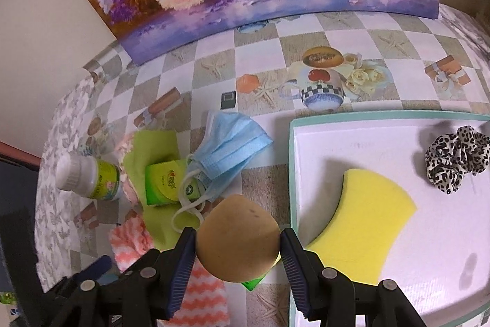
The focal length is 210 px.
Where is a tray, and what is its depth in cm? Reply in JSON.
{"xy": [394, 115], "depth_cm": 15.8}
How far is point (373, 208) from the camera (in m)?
0.14
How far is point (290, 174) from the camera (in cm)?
17.9
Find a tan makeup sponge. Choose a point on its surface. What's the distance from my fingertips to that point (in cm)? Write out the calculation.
Where the fingertips would meet: pixel (237, 234), depth ≈ 12.9 cm
Tan makeup sponge: pixel (237, 242), depth ≈ 10.4 cm
Forward = object depth - fingertip depth = 10.4 - 12.9 = -2.5 cm
Right of the fingertips ≈ 0.0 cm
Down from the fingertips ≈ -0.3 cm
Distance = √(forward² + right² + down²) = √((-2.5)² + 0.0² + (-0.3)²) = 2.5 cm
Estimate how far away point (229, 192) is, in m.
0.23
